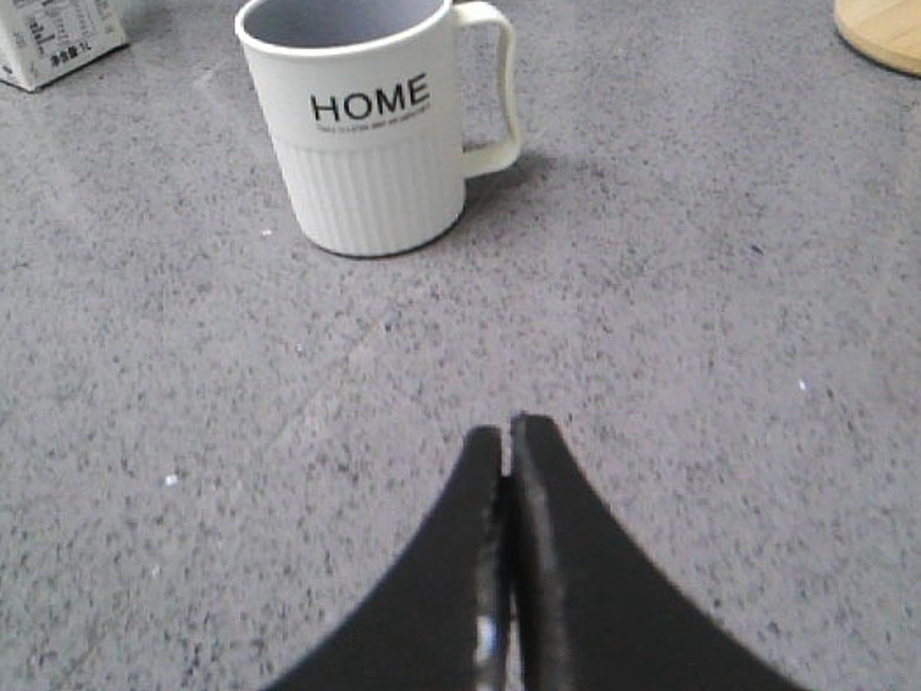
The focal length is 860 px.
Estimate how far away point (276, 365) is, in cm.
31.1
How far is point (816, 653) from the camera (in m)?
0.22
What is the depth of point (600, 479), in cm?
26.2
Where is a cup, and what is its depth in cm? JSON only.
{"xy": [351, 78], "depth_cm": 29.1}
